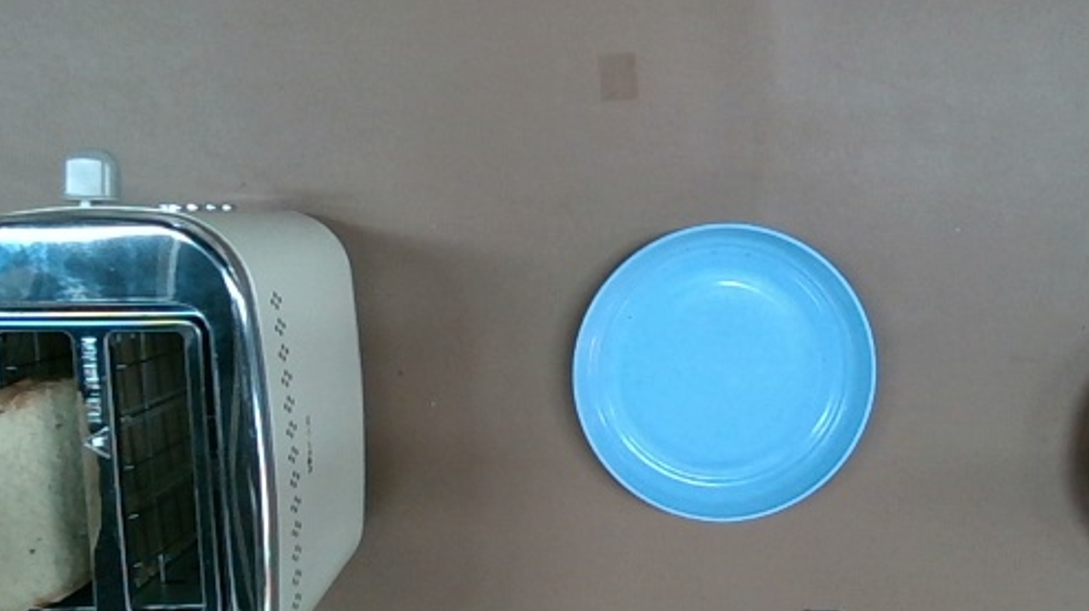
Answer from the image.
With the gripper camera fixed, should the toaster be shifted right or left to centre it horizontally?
(A) right
(B) left
Answer: (A)
Is the blue plate near (724, 346) less wide than 41 cm?
(A) Yes
(B) No
Answer: (A)
Is the blue plate near (724, 346) closer to the camera than the toaster? Pick closer if so, farther if not.
(A) farther
(B) closer
Answer: (A)
which way does the toaster need to move to get to the blue plate near (724, 346)? left or right?
(A) left
(B) right
Answer: (B)
